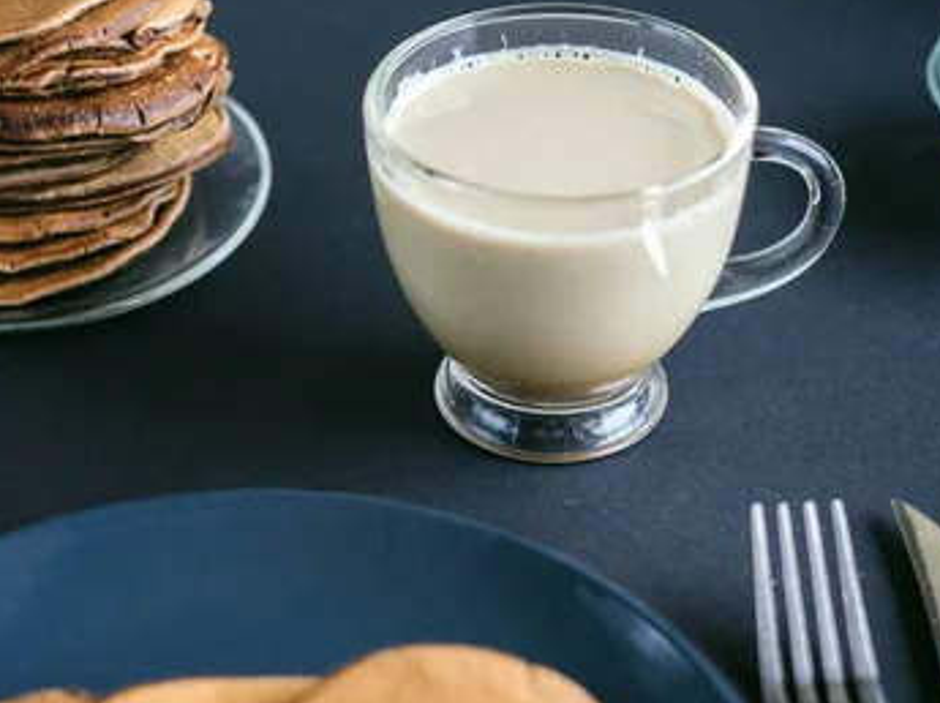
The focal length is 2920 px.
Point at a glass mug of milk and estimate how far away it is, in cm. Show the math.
Location: (570, 213)
Endpoints: (554, 459), (587, 6)
Size in the image = sqrt((587 - 554)**2 + (459 - 6)**2) = 454 px
Actual size ~ 10.4 cm
Distance = focal length * actual size / size in the image = 2920 * 10.4 / 454 = 66.9 cm
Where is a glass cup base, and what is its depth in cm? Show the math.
Location: (549, 418)
Endpoints: (440, 410), (658, 420)
Size in the image = sqrt((658 - 440)**2 + (420 - 410)**2) = 218 px
Actual size ~ 5.1 cm
Distance = focal length * actual size / size in the image = 2920 * 5.1 / 218 = 68.3 cm
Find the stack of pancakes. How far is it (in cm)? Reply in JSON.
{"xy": [12, 72], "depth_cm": 68.5}
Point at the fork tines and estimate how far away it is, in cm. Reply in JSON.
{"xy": [796, 606], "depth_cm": 61.9}
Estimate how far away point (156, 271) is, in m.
0.733
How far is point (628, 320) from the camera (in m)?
0.652
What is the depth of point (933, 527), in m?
0.644
